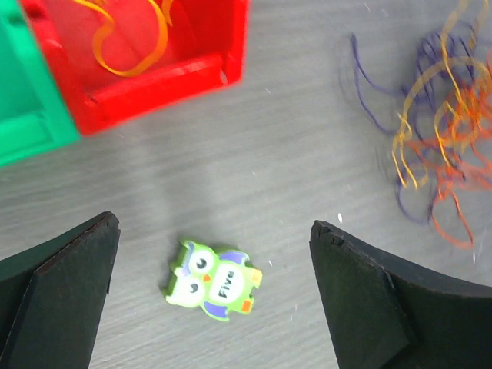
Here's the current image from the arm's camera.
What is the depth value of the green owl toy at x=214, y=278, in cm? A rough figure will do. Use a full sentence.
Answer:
The green owl toy at x=214, y=278 appears at a camera distance of 25 cm.
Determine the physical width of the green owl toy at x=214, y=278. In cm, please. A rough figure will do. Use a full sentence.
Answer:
The real width of the green owl toy at x=214, y=278 is roughly 7 cm.
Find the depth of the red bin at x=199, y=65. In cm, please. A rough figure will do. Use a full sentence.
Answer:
Seen from the camera, the red bin at x=199, y=65 lies at a depth of 22 cm.
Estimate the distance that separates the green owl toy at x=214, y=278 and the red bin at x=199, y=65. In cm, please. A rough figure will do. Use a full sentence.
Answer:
The straight-line distance between the green owl toy at x=214, y=278 and the red bin at x=199, y=65 is 15 cm.
